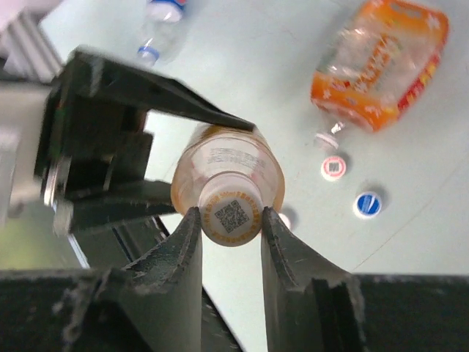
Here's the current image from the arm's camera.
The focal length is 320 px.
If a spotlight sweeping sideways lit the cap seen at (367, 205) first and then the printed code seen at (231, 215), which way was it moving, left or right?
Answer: left
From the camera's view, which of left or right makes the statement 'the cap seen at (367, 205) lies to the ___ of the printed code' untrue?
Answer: left
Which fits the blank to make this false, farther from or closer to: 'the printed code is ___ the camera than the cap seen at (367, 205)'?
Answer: farther from
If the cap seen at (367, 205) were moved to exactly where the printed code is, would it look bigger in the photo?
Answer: yes
